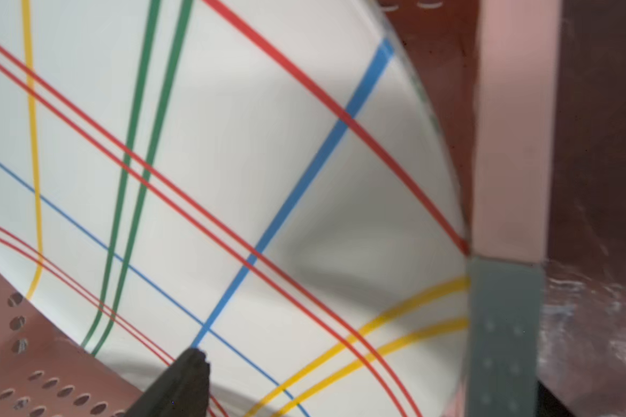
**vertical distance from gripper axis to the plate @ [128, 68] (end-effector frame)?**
Move 2.7in up.

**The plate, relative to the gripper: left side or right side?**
My answer: left.

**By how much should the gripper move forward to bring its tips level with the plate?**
0.9in.

